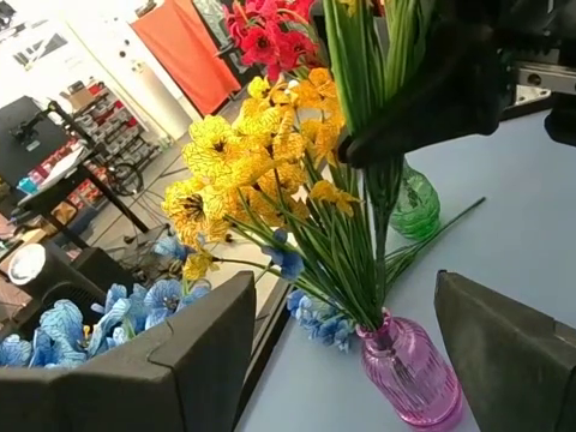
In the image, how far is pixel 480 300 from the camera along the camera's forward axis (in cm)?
8.1

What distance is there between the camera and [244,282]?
3.81 inches

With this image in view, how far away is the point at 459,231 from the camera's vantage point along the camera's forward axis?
48.6 cm

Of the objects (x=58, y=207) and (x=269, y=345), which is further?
(x=58, y=207)

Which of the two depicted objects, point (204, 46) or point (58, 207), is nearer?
point (58, 207)

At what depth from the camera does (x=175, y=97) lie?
5.881 m

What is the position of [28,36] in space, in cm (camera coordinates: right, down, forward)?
(-325.7, -225.6, 506.7)

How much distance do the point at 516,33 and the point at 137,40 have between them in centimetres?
620.4

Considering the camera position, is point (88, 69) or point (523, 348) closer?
point (523, 348)

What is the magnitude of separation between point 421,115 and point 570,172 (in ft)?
1.268

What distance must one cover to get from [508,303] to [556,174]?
1.572ft

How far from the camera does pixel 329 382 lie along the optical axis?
434 millimetres

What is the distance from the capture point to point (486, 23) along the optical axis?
0.586 ft

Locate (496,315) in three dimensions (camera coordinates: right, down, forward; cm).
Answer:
(4.2, 2.0, 7.4)

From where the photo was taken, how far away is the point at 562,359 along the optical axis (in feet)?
0.189

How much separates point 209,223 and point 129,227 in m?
3.995

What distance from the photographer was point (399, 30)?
182 mm
